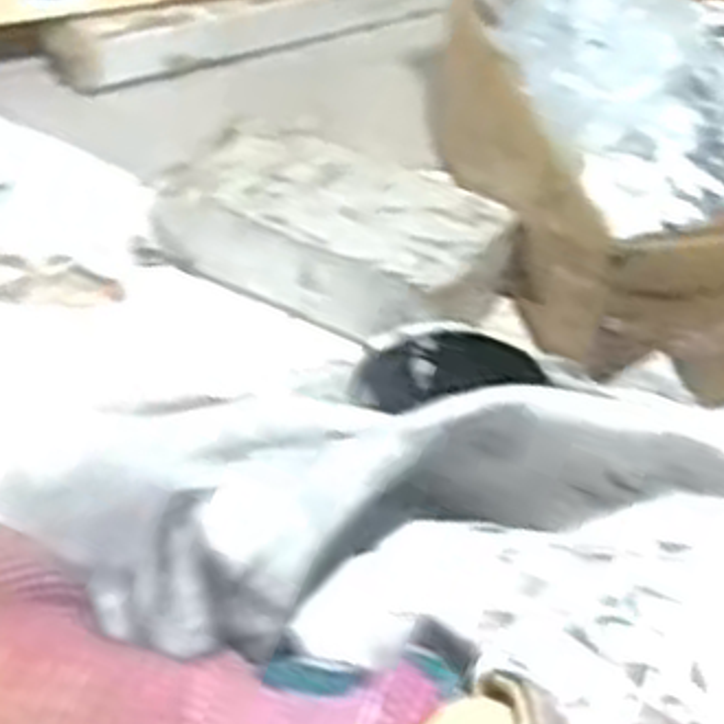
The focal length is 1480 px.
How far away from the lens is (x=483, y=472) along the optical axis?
23.0 cm

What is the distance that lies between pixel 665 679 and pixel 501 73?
2.372ft

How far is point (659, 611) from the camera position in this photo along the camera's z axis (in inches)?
8.27

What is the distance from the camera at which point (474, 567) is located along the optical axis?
0.210m

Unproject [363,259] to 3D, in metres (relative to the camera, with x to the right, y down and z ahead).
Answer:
(0.001, -0.059, 0.855)

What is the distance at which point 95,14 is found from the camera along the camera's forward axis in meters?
1.097

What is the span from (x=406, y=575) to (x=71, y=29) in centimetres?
95.8

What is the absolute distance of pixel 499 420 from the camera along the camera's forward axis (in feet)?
0.719

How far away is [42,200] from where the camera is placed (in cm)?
95.1

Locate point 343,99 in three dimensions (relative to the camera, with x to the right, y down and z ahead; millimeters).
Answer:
(-14, -192, 1075)

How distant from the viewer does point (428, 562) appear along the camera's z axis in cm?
21.0

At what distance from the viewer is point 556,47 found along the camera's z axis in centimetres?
93.6

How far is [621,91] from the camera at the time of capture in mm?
920

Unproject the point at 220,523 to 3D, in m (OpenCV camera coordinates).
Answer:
(-0.019, 0.022, 0.205)
